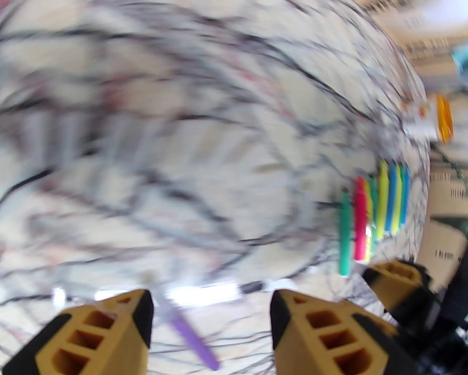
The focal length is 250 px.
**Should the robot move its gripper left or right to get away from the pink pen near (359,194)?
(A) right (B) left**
(B) left

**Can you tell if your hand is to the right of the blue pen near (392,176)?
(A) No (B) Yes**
(A) No

